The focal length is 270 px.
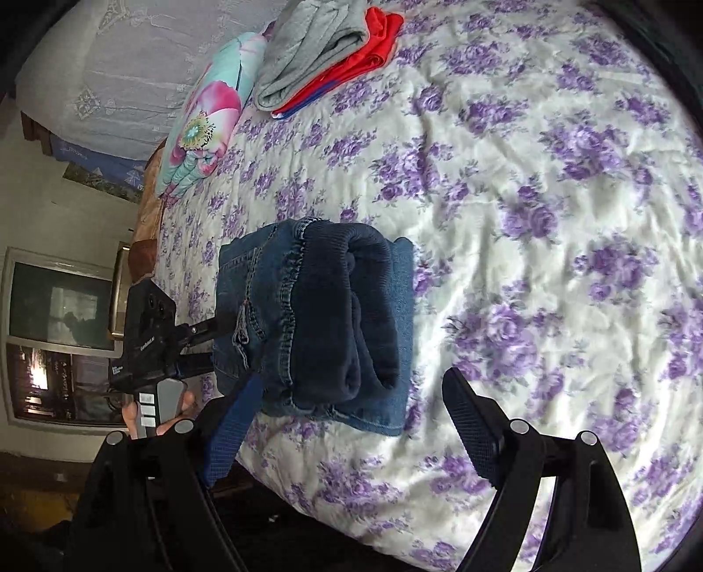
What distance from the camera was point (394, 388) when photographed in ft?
0.560

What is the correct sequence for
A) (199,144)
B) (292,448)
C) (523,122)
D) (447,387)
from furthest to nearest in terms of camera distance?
(199,144) > (292,448) > (523,122) > (447,387)

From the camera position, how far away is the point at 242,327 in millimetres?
199

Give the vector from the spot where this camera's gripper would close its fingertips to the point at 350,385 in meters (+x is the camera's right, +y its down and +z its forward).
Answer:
(-0.003, 0.014, 0.023)

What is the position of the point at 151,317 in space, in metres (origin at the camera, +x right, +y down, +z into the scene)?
(-0.220, 0.019, 0.236)

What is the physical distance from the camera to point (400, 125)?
22.1 cm

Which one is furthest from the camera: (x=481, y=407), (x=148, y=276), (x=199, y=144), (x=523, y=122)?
(x=148, y=276)

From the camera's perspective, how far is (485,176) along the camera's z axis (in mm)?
172

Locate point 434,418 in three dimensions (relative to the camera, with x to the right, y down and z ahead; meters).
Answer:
(0.057, 0.083, 0.171)

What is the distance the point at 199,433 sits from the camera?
6.9 centimetres

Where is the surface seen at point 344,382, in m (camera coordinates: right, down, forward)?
(-0.005, 0.047, 0.150)

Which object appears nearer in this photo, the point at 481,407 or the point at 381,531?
the point at 481,407

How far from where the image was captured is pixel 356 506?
18.8cm

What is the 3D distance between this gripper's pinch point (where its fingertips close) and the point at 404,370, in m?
0.057

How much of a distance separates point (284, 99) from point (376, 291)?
1.189 feet

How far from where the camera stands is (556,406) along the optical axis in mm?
121

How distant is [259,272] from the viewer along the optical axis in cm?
18.3

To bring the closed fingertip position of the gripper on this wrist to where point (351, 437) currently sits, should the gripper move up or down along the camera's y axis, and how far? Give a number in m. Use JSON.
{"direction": "down", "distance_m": 0.077}

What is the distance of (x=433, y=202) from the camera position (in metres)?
0.198

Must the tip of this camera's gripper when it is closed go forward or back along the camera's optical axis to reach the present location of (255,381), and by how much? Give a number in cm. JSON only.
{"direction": "back", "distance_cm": 2.4}

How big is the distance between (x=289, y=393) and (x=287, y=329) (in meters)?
0.041

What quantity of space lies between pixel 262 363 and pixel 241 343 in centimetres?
3.8

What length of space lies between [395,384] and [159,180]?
2.783 ft

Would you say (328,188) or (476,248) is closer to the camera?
(476,248)

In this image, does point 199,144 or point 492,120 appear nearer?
point 492,120

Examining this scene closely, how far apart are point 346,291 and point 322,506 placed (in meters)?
0.219

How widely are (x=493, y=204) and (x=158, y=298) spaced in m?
0.350
